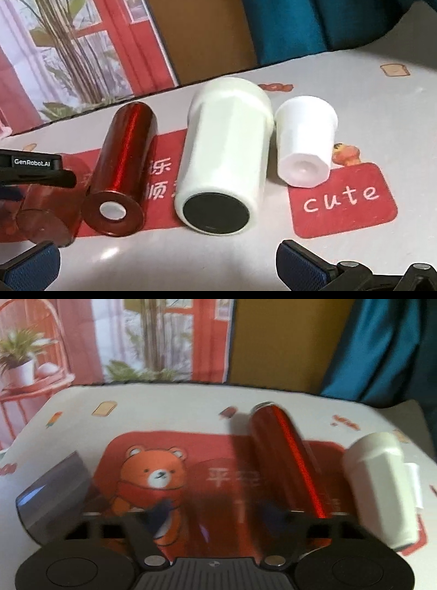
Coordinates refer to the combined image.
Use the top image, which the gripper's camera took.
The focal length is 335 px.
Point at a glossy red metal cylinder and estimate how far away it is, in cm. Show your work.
Location: (123, 165)
Edges: (95, 165), (147, 172)
Apparent size = sqrt((147 - 95)^2 + (172 - 165)^2) = 52 px
Physical size: about 5.8 cm
Distance = focal length * physical size / apparent size = 335 * 5.8 / 52 = 37.4 cm
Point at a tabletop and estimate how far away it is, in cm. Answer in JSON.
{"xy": [407, 129], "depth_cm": 29.6}
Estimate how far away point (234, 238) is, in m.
0.280
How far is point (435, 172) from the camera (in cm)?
24.0
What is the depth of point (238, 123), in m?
0.285
